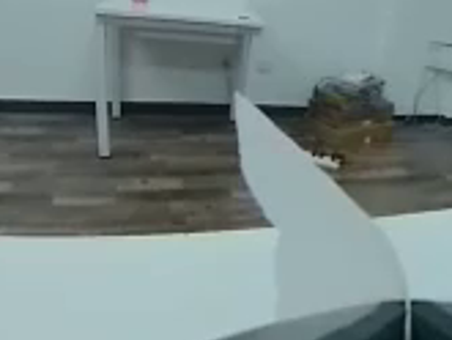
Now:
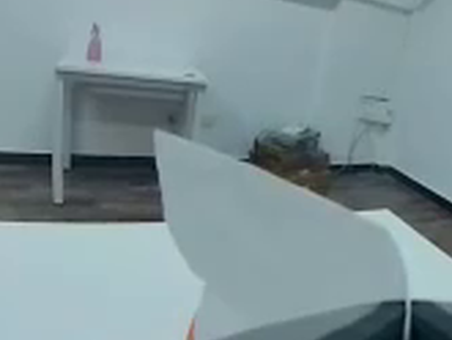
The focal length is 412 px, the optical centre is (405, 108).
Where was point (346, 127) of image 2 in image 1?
[413, 75]
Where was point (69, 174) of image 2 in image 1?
[118, 122]
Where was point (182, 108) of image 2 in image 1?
[236, 52]
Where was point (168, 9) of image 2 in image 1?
out of view
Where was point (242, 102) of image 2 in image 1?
[300, 47]
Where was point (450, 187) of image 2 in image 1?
out of view
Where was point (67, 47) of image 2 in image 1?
out of view
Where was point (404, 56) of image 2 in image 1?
out of view
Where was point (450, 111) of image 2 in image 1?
out of view
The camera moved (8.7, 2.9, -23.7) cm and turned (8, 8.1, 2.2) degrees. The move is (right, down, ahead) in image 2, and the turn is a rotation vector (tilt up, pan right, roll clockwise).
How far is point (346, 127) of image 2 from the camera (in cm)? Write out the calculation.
Match in image 1: (413, 75)
Lens distortion: small
Corrected for the turn = (413, 75) rotated by (-8, -8.1, -2.2) degrees = (354, 134)
Disparity in x = 354 - 346 = 8 px, too small to triangulate
Depth ≈ 310.1 cm
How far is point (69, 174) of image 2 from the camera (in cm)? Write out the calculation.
Match in image 1: (118, 122)
Lens distortion: too large to triangulate
Depth ≈ 196.6 cm
